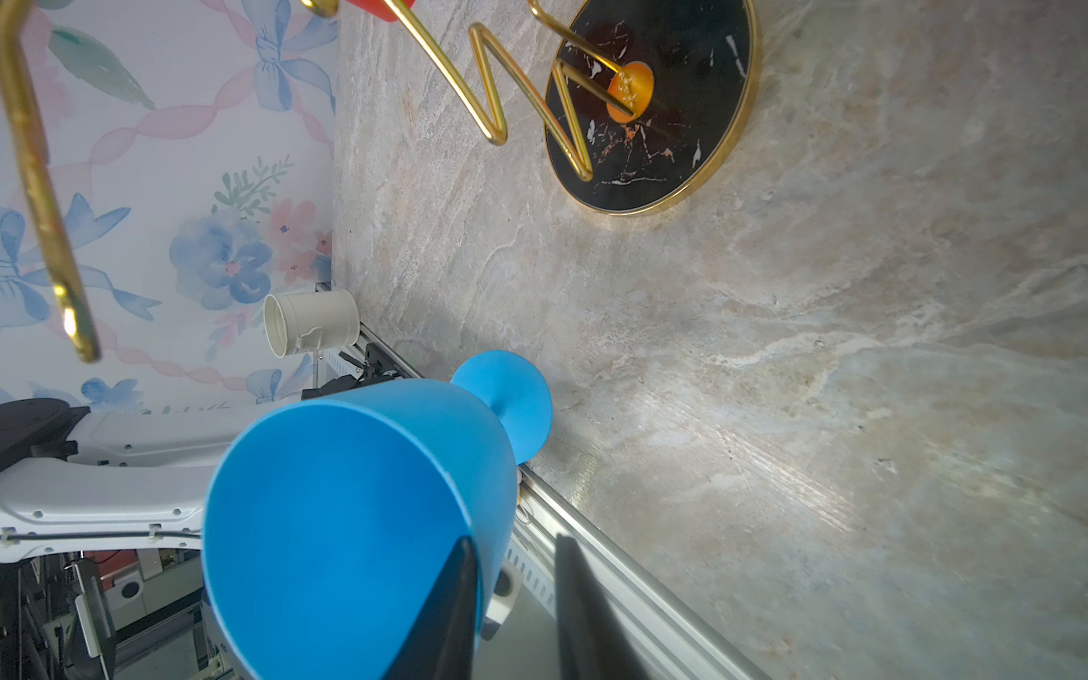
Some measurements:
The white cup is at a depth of 22.8 in.
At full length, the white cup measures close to 5.7 in.
